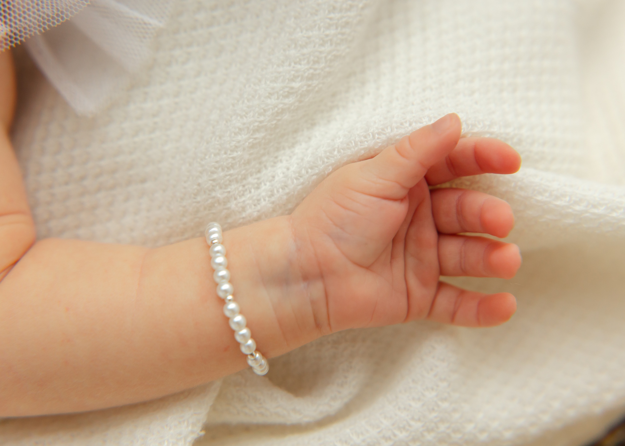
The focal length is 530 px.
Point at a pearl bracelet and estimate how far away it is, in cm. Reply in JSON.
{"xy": [230, 301], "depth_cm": 13.4}
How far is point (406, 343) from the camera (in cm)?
16.6
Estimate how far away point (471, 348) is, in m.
0.17
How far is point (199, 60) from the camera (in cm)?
15.9
